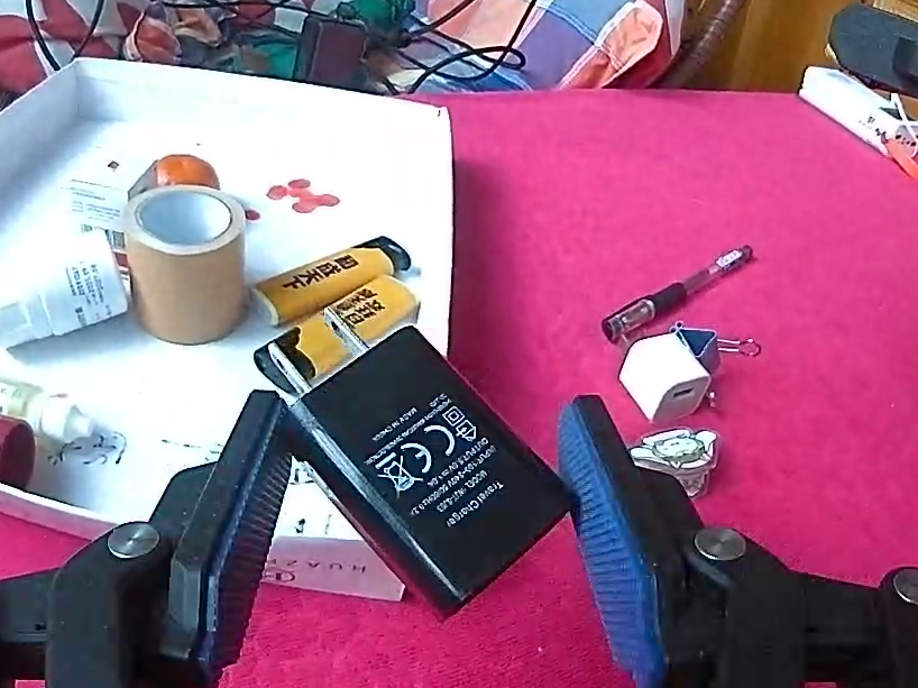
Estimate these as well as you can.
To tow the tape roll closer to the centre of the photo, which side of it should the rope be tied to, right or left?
right

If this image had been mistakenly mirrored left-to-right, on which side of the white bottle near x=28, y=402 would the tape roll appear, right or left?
left

